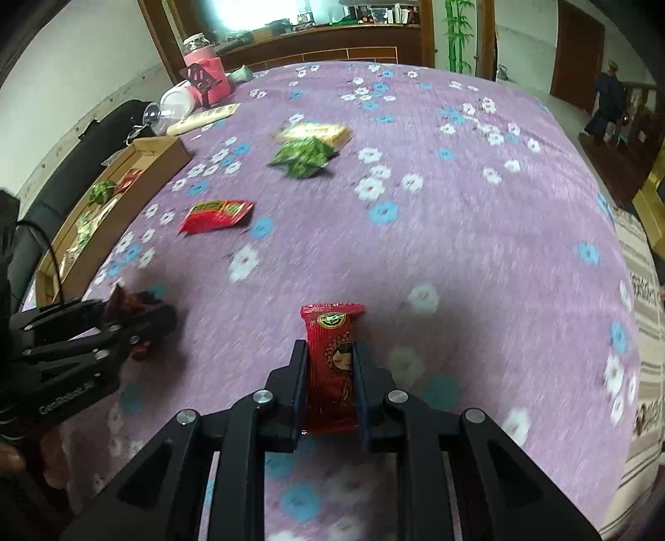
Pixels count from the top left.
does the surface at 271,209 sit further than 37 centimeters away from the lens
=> No.
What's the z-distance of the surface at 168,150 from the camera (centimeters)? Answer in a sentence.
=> In camera coordinates, the surface at 168,150 has a depth of 23.1 centimeters.
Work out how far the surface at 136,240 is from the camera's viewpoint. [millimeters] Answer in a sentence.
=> The estimated depth of the surface at 136,240 from the camera is 211 millimeters.
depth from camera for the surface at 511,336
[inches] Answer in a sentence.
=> The distance between the lens and the surface at 511,336 is 4.4 inches.
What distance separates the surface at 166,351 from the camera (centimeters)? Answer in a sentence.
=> From the lens, the surface at 166,351 is about 14.4 centimeters away.
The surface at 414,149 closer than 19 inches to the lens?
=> Yes.
